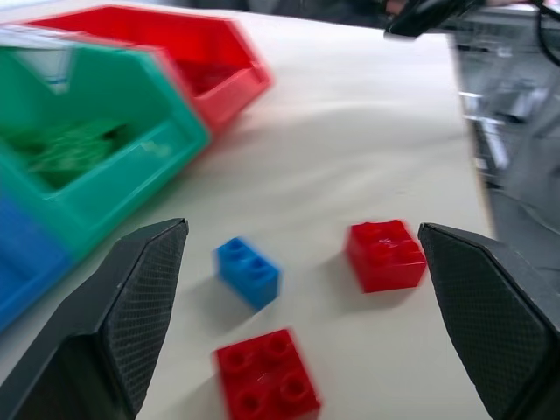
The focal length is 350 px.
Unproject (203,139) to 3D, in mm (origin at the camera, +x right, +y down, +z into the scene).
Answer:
(-52, -48, 233)

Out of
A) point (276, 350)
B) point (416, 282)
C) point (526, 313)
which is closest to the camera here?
point (526, 313)

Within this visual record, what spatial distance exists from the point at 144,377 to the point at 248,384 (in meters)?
0.060

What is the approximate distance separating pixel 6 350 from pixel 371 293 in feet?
0.555

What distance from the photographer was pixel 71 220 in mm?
151

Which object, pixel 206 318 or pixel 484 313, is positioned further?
pixel 206 318

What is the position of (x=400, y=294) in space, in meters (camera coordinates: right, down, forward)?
(0.062, 0.044, 0.178)

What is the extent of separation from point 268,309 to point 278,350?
0.039 m

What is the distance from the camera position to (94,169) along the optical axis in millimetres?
174

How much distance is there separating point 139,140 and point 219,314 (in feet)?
0.355

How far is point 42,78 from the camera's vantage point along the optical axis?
0.249 m

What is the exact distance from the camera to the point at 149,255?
0.074 meters

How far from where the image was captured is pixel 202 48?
33.7 centimetres

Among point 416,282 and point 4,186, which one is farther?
point 416,282

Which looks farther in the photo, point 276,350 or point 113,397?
point 276,350

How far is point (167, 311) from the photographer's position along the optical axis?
0.275 feet

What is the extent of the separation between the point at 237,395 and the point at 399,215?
0.154 metres

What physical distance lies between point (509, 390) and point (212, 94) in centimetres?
24.0

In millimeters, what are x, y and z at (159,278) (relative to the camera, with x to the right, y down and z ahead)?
(-28, 16, 80)

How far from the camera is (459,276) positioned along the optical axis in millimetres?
82

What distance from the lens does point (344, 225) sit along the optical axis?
21.7cm

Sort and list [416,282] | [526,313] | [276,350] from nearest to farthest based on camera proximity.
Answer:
1. [526,313]
2. [276,350]
3. [416,282]

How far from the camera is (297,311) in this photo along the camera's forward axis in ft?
0.554
